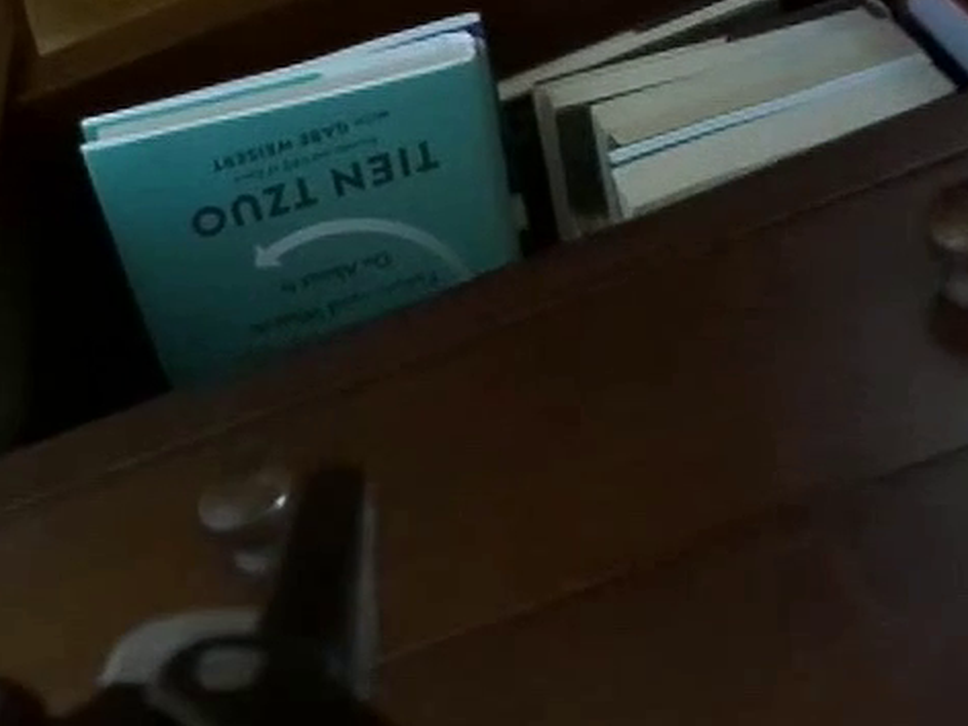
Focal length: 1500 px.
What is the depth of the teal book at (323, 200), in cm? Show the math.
Real size ≈ 16.0 cm
Edges: (122, 257), (502, 151)
Apparent size = √((502 - 122)² + (257 - 151)²) = 395 px
Distance from the camera = focal length · real size / apparent size = 1500 · 16.0 / 395 = 60.8 cm
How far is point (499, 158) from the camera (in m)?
0.619
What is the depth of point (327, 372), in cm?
42.9
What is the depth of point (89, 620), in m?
0.382
